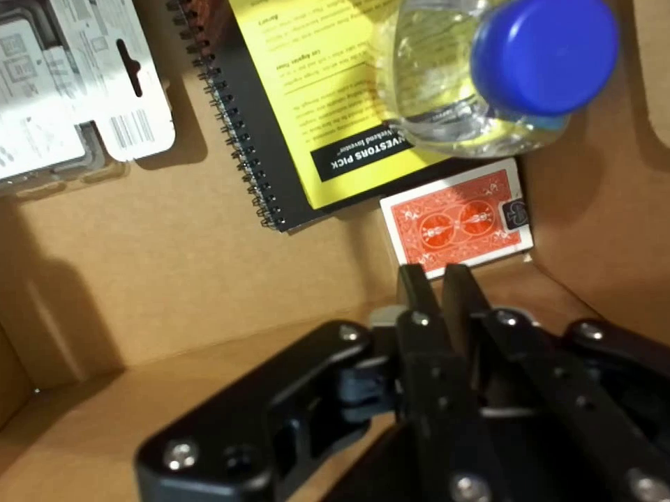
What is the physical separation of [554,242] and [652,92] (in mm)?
159

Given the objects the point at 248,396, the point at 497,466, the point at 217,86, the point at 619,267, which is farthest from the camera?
the point at 217,86

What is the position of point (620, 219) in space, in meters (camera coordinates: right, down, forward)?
(0.125, -0.014, 0.222)

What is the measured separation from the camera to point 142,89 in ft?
0.999

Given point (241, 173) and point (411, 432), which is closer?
point (411, 432)

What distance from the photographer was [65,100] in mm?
305

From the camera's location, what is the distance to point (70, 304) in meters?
0.357

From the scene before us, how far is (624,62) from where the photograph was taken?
183mm

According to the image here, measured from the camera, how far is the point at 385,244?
0.348m

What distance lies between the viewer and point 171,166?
0.330 m

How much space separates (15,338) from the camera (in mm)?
363

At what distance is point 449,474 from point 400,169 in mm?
247

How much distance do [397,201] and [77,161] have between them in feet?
0.653

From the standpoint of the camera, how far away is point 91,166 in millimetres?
323

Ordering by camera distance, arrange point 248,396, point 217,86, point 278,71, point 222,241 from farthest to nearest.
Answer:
point 222,241
point 217,86
point 278,71
point 248,396

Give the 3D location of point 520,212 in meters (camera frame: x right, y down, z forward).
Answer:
(0.121, -0.025, 0.330)

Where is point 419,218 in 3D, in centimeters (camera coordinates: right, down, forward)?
(5.4, -2.1, 32.8)

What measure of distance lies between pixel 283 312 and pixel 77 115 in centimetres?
17.9

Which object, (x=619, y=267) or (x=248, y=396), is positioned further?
(x=619, y=267)

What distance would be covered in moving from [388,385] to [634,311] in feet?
0.556

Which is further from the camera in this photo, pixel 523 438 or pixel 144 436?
pixel 144 436

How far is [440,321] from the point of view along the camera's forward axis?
13.1 centimetres

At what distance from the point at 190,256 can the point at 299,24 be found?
0.542 feet
